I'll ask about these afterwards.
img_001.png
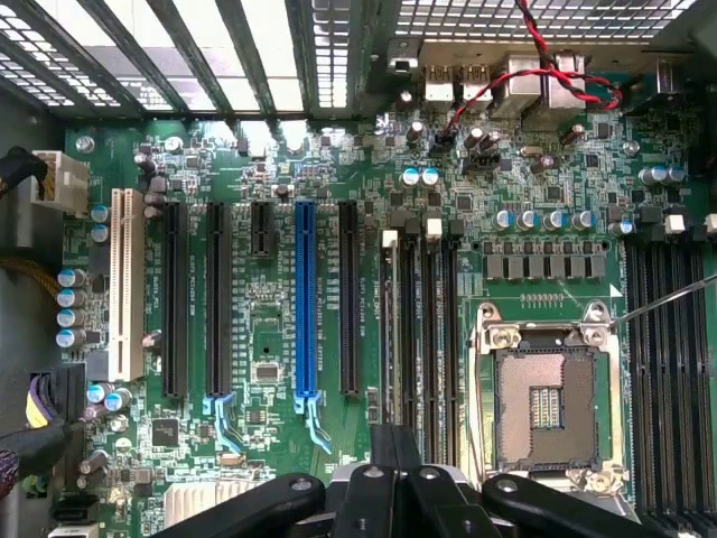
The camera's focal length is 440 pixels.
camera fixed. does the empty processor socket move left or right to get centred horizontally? Left.
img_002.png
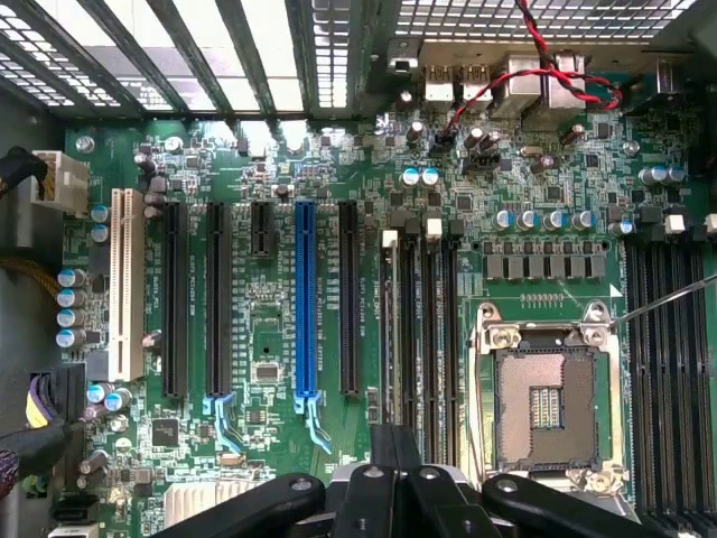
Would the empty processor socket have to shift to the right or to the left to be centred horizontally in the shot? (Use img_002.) Left.
